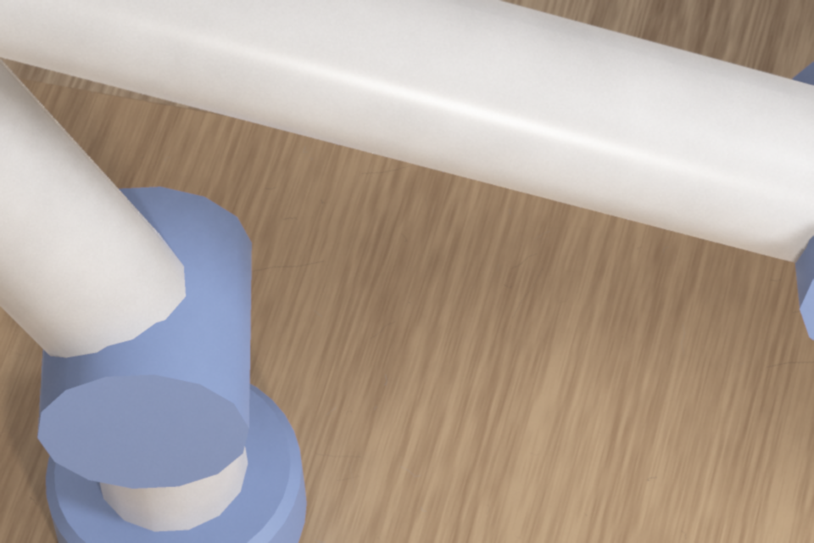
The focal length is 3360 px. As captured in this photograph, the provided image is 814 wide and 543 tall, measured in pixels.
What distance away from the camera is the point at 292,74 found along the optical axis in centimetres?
105.6

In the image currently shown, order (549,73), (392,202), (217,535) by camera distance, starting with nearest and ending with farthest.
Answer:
1. (549,73)
2. (217,535)
3. (392,202)

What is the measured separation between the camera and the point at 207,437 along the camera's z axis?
1.227 meters

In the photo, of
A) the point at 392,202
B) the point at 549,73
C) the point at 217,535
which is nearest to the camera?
the point at 549,73

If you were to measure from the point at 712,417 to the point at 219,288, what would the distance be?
0.789ft

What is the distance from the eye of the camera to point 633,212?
109.7 cm

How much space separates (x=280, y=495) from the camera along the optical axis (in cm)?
131.2

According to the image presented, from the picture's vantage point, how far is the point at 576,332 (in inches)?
54.79

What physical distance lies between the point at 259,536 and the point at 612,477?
149 mm

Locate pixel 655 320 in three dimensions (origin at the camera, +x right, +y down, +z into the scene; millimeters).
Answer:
(103, 20, 1393)

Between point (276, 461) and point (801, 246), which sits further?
point (276, 461)

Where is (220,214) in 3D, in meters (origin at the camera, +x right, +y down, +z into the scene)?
(-0.070, -0.021, 1.250)

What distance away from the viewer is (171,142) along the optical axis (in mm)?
1460

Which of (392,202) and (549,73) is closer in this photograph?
(549,73)

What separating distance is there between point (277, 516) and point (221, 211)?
132 mm

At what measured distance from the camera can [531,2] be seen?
260.9cm

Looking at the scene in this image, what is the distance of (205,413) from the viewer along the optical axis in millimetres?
1214

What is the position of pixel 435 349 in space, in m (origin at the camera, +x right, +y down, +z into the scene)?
(0.012, 0.032, 1.390)

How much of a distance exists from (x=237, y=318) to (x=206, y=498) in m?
0.094

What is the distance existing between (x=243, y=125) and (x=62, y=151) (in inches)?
12.34

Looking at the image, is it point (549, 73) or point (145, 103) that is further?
point (145, 103)

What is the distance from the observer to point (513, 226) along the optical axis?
1425 millimetres

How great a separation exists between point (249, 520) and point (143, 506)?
0.141ft
